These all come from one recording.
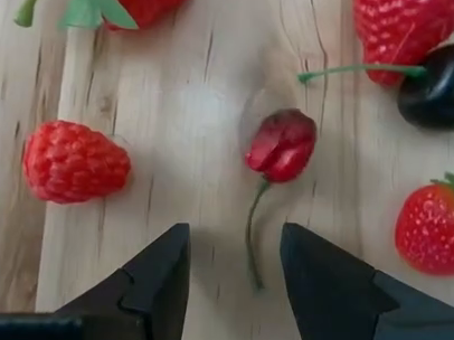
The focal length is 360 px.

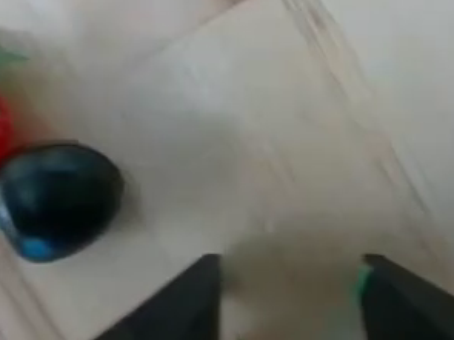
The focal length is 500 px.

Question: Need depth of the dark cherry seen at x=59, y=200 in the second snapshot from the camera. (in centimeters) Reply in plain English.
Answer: Maybe 9.1 centimetres.

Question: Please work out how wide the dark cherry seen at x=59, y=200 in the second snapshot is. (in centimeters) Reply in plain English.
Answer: Close to 2.3 centimetres.

